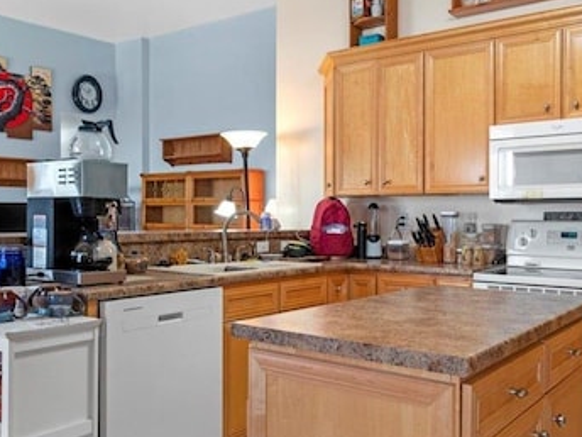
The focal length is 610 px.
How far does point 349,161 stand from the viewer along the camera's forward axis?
401cm

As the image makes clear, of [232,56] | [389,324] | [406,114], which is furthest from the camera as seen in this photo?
[232,56]

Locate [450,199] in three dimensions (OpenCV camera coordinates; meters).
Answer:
(1.02, -0.12, 3.82)

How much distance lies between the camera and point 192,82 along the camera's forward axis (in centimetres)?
743

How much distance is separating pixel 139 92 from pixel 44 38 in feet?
3.87

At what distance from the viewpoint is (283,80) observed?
4.72 meters

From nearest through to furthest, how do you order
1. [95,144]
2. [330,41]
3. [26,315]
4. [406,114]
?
[26,315] → [95,144] → [406,114] → [330,41]

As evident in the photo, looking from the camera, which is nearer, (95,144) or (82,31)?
(95,144)

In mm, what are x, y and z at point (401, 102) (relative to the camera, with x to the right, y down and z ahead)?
(691, -715, 3756)

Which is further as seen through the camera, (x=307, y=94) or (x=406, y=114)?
(x=307, y=94)

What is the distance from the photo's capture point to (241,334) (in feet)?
5.05

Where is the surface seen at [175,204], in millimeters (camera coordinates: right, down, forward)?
(-1335, -162, 7354)

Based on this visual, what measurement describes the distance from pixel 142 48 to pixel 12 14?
143 centimetres

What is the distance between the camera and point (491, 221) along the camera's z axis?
11.9 ft

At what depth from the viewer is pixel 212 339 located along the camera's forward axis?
8.97 feet

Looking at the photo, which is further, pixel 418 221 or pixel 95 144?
pixel 418 221

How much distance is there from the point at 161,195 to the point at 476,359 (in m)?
6.74

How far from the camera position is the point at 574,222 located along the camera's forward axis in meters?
3.15

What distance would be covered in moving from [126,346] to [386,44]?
246 centimetres

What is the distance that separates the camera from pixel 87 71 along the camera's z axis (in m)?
7.97

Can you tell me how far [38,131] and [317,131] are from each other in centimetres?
440

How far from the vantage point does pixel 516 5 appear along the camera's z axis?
3509 millimetres

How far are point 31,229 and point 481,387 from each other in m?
2.02
